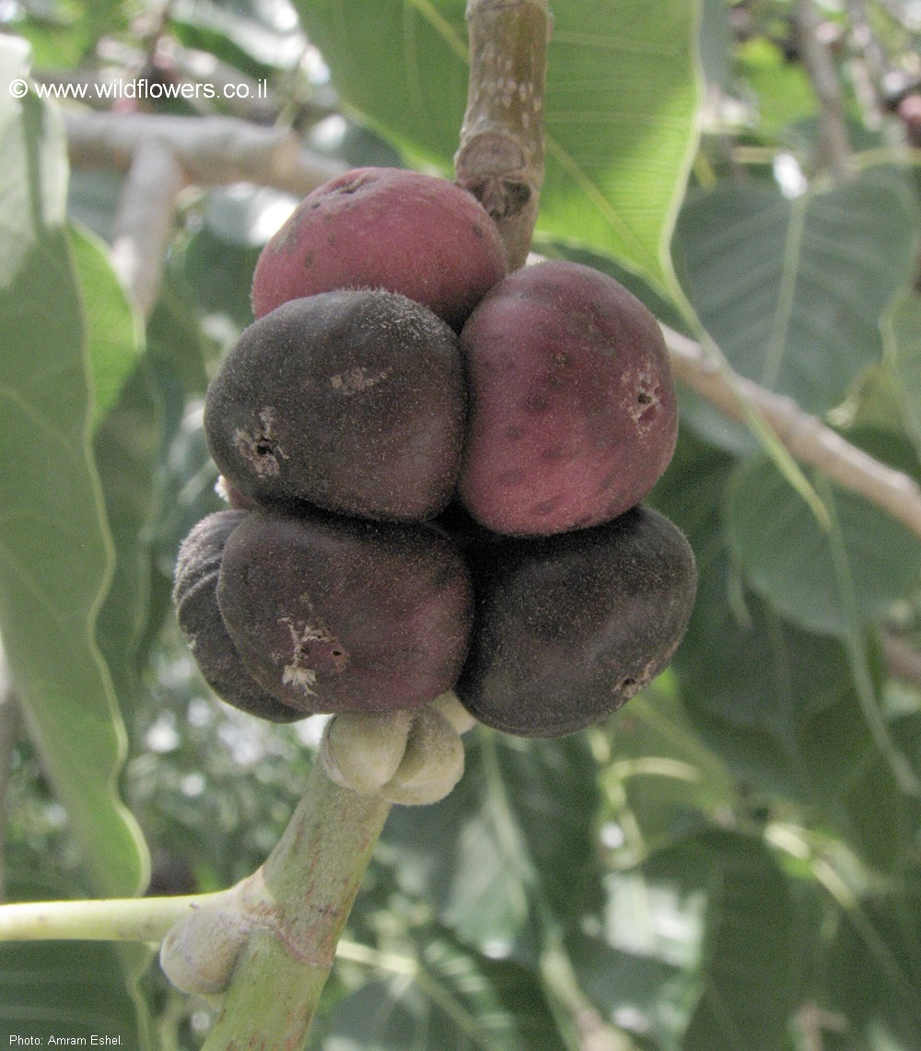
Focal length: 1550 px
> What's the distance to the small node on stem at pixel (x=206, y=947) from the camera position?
9.6 centimetres
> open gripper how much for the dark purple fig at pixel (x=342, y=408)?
1.7 centimetres
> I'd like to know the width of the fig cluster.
3.4 centimetres
